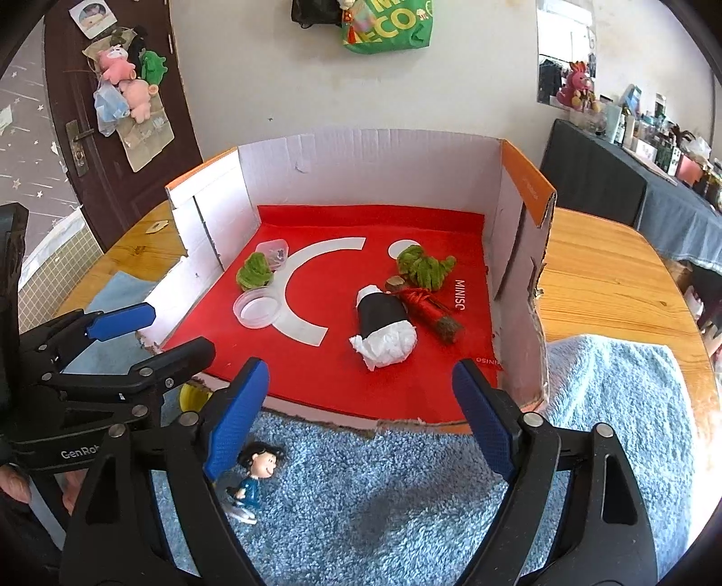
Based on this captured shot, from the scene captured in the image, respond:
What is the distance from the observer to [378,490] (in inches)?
4.80

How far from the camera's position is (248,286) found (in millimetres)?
229

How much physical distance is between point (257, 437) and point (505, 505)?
0.494 feet

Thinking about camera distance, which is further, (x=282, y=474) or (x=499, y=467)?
(x=282, y=474)

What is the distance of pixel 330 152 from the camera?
25.4 centimetres

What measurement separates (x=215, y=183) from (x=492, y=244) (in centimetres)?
28.0

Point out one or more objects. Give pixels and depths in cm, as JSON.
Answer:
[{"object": "blue-suit figurine", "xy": [253, 482], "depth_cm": 11.8}]

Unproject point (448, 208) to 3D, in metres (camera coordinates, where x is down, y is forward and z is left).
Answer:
(-0.078, 0.258, -0.089)

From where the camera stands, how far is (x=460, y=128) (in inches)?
39.31

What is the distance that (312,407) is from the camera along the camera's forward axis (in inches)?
6.18

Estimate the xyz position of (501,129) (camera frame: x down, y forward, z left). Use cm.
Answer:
(-68.0, 94.4, -61.4)

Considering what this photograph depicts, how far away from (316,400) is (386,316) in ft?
0.231

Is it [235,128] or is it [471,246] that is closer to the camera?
[471,246]

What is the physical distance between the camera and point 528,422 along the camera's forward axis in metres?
0.067

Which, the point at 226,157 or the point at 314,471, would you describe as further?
the point at 226,157

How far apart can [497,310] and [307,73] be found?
1267mm

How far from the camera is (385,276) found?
0.242 metres

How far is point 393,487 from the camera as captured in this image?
0.122 m
